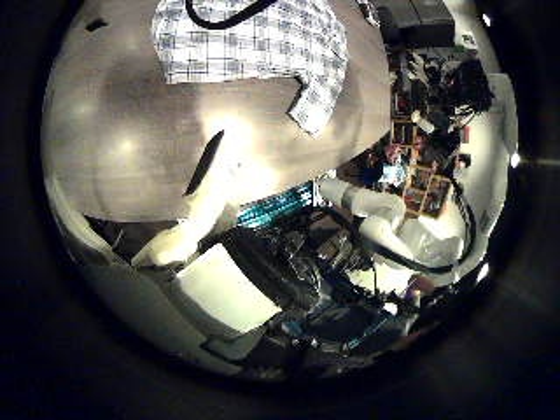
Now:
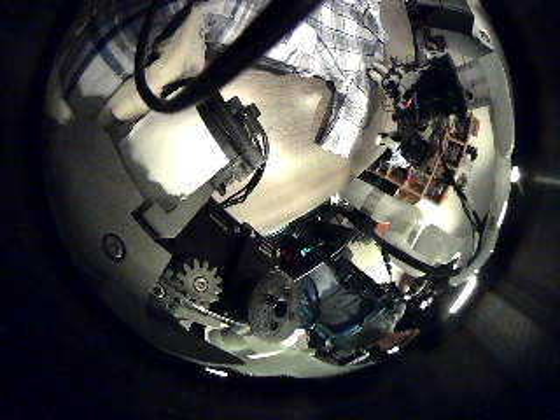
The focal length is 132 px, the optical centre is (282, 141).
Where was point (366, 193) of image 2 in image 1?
[344, 188]
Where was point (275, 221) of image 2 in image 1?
[252, 189]
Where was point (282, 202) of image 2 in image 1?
[258, 168]
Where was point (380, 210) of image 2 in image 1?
[359, 202]
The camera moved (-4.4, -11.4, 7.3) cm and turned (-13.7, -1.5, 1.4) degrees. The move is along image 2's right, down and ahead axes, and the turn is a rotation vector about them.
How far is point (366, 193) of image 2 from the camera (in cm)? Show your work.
In image 1: (344, 188)
Lens distortion: too large to triangulate
Depth by eye ≈ 37.0 cm
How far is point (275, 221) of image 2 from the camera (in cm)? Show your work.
In image 1: (252, 189)
Lens distortion: too large to triangulate
Depth by eye ≈ 22.8 cm
